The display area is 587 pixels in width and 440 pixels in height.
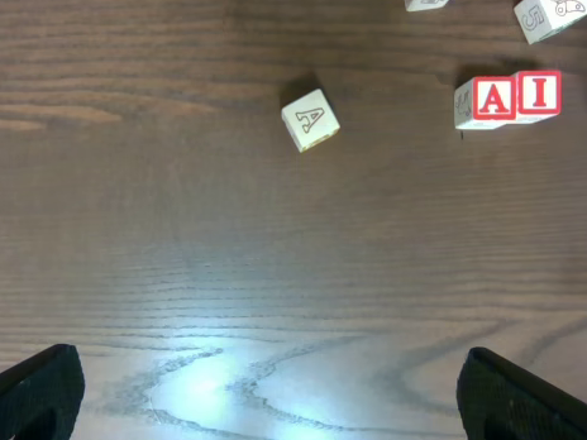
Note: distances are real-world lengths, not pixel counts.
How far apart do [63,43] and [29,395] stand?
310 mm

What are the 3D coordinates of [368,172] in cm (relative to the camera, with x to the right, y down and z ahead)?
(5.6, -3.6, 31.5)

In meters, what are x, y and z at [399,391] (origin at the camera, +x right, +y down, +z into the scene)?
(0.080, 0.131, 0.319)

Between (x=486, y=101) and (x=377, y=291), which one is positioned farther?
(x=377, y=291)

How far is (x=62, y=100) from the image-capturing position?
302mm

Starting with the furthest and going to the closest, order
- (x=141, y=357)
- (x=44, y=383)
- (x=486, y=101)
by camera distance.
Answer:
(x=141, y=357)
(x=486, y=101)
(x=44, y=383)

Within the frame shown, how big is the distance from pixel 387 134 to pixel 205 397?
0.244 metres

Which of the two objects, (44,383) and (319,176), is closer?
(44,383)

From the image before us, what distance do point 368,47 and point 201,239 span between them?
192mm

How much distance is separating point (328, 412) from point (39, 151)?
0.984ft

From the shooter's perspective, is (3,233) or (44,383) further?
(3,233)

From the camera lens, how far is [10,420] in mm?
68

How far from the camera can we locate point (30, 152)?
0.302 meters

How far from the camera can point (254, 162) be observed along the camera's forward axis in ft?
1.018

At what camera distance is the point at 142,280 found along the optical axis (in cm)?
30.8

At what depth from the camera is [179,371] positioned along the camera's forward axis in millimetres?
311

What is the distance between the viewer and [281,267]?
31.3 centimetres

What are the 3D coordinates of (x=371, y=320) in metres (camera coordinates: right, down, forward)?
(0.058, 0.076, 0.317)

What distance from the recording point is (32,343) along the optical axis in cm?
30.5

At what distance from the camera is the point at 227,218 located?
31.0 cm

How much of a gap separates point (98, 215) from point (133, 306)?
2.96 inches

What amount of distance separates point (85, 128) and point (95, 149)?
0.018 meters

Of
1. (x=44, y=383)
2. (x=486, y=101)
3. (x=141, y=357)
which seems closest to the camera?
(x=44, y=383)
